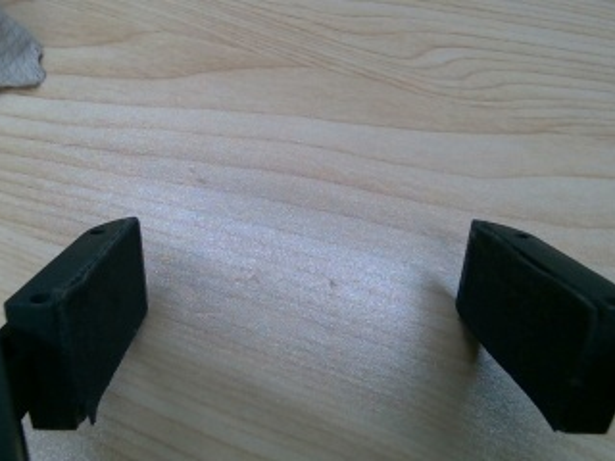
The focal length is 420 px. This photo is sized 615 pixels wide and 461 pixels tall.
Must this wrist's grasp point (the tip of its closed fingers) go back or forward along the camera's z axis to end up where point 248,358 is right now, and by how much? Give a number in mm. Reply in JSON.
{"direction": "back", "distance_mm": 18}

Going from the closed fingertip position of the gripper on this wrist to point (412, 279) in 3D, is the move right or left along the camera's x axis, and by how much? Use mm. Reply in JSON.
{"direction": "right", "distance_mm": 28}

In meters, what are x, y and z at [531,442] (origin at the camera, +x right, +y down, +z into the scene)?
(0.047, 0.045, 0.093)

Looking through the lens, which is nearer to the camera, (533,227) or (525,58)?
(533,227)

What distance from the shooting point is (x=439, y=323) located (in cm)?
10.3

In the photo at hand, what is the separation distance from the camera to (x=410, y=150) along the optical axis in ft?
0.418

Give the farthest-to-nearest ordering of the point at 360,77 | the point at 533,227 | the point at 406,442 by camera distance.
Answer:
1. the point at 360,77
2. the point at 533,227
3. the point at 406,442

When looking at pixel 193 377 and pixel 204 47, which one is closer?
pixel 193 377

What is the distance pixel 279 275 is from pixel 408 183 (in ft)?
0.152

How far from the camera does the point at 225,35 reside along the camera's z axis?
5.72 inches

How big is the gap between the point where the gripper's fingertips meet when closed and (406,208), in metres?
0.032

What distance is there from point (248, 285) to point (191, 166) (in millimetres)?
40

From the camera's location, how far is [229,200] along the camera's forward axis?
0.375 ft

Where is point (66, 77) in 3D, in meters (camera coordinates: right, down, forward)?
(-0.080, -0.051, 0.130)

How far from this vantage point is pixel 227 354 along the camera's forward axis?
0.095 metres

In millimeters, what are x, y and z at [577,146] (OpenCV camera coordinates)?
(81, -25, 133)

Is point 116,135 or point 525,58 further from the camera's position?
point 525,58

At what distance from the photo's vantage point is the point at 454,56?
148mm

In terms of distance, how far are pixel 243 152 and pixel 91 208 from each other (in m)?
0.045

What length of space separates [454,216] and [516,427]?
0.172ft

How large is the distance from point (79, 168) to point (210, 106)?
0.142ft

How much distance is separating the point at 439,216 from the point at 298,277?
43 millimetres

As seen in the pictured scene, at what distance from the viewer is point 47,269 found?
0.063m

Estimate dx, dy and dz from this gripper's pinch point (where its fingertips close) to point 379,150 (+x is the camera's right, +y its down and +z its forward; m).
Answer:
(0.023, -0.030, 0.014)

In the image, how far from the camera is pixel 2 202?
10.8 centimetres

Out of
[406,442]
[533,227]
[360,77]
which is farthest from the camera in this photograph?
[360,77]

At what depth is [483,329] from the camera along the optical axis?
0.297ft
